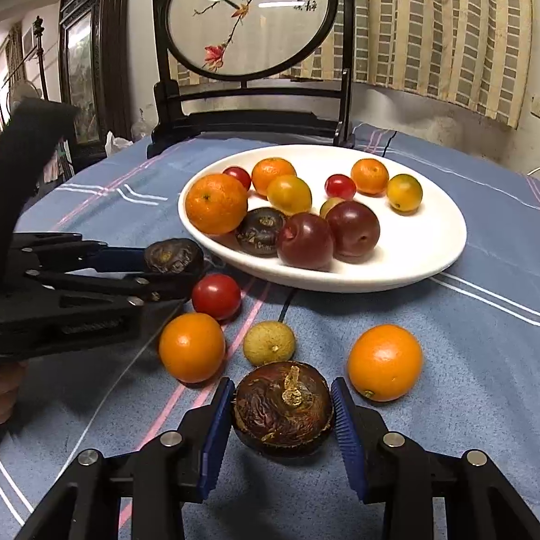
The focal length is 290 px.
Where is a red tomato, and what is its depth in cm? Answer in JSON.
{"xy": [215, 297], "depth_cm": 16.7}
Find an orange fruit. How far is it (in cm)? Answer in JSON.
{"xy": [384, 366], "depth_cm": 12.4}
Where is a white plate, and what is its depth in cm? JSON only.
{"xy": [420, 244], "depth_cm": 22.2}
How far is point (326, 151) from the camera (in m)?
0.314
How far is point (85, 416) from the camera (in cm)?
13.1
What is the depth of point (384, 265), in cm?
20.6
